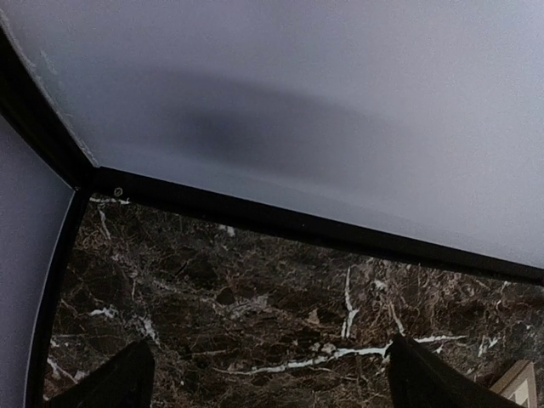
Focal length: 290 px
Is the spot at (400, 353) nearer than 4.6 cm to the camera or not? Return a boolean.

false

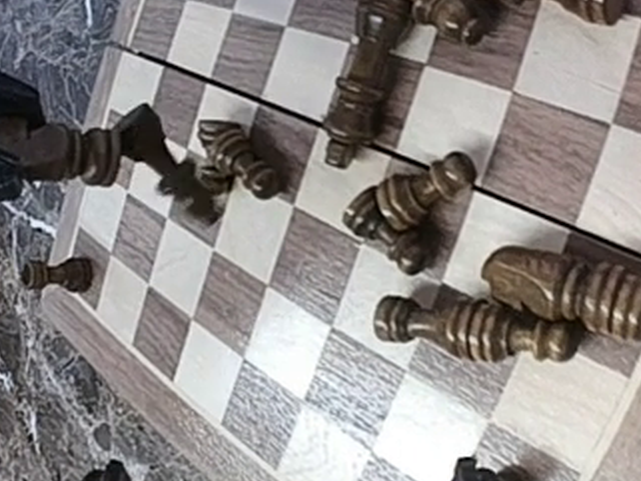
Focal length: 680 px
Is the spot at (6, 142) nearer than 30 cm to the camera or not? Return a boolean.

true

